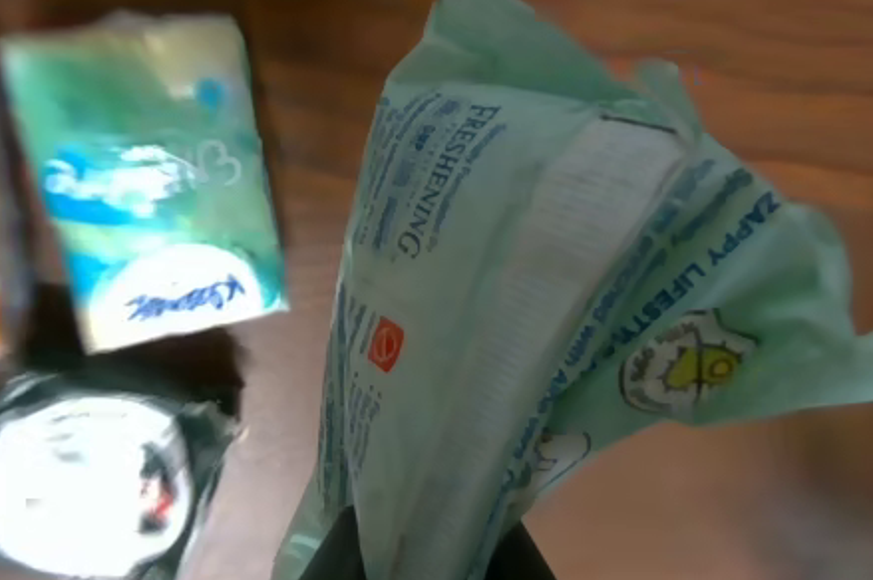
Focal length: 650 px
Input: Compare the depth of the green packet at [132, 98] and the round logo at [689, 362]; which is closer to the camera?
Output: round logo
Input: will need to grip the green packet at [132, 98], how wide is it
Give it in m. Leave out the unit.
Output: 0.049
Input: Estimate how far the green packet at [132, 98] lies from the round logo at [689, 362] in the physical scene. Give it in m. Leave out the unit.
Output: 0.124
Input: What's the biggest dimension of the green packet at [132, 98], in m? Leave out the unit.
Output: 0.073
